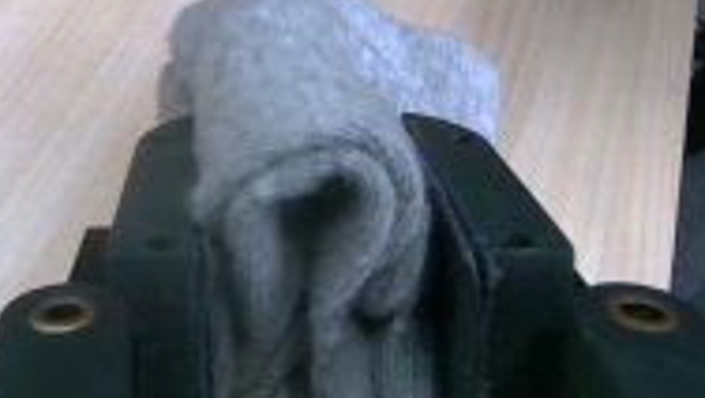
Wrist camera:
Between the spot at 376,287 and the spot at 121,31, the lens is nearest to the spot at 376,287.
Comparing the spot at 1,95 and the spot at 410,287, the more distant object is the spot at 1,95.
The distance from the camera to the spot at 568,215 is 21.1 centimeters.
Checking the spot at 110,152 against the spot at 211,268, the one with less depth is the spot at 211,268.
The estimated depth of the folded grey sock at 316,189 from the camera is 8.0 centimeters.
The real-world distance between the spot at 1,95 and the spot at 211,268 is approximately 8.8 centimeters.
